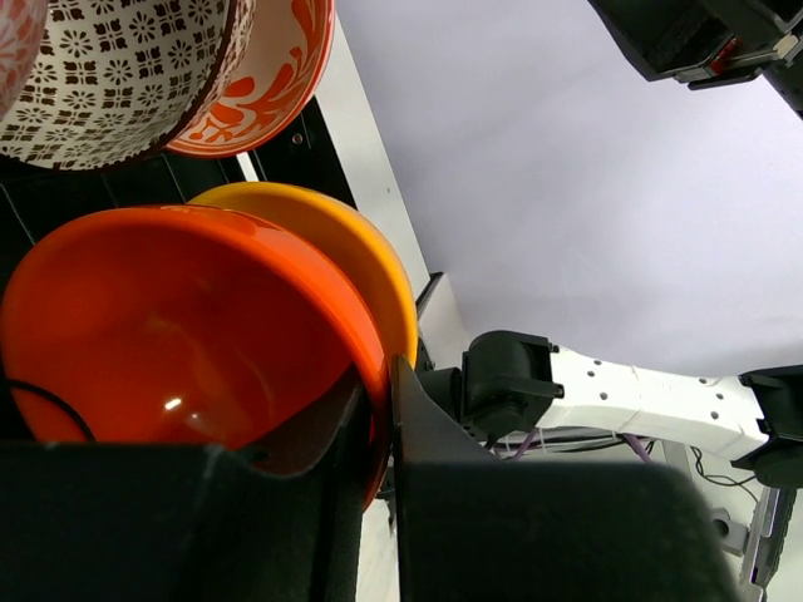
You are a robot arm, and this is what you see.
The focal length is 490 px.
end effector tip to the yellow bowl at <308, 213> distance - 6 cm
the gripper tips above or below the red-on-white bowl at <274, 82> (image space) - below
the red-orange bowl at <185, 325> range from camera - 16 cm
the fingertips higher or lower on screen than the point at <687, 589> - higher
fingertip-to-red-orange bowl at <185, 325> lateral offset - left by 6 cm
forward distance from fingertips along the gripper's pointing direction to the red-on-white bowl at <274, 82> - 14 cm
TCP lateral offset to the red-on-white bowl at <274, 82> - left by 5 cm
